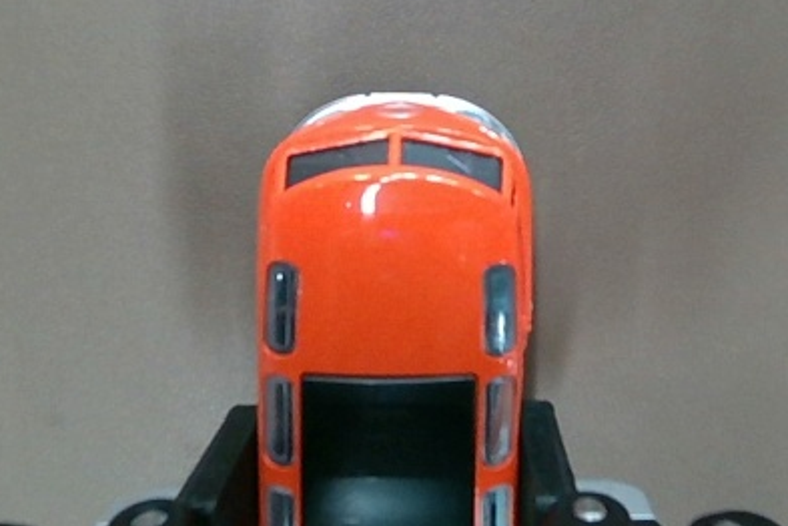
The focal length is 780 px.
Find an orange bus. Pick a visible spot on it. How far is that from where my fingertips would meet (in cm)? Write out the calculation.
Where the fingertips would meet: pixel (392, 443), depth ≈ 16.4 cm
Orange bus: pixel (398, 201), depth ≈ 11.4 cm
Forward = object depth - fingertip depth = 11.4 - 16.4 = -5.0 cm
Right of the fingertips ≈ 0.4 cm
Down from the fingertips ≈ -5.5 cm
Straight-line distance = √(forward² + right² + down²) = √((-5.0)² + 0.4² + (-5.5)²) = 7.4 cm
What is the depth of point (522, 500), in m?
0.134
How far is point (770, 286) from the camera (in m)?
0.174
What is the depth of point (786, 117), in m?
0.173
